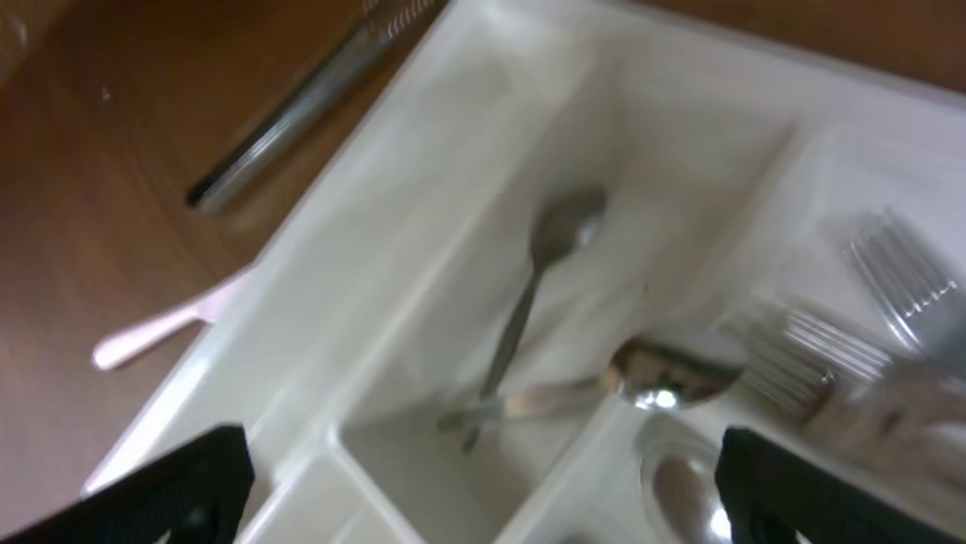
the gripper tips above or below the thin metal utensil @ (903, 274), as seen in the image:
below
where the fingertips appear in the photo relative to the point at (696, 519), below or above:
above
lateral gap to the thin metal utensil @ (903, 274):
right by 15.3 cm
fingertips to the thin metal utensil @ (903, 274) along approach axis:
8.9 cm
